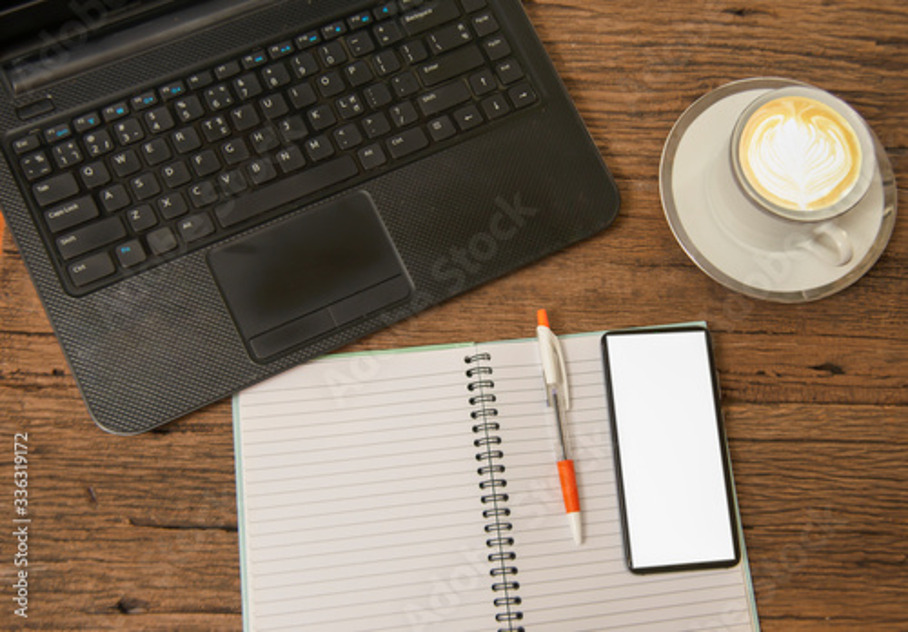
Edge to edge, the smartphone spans 7 cm.
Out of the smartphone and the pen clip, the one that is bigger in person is the smartphone.
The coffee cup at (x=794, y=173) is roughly 9 cm across.
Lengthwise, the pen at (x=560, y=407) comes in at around 14 cm.
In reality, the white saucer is 15 cm wide.
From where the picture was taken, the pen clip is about 67 cm away.
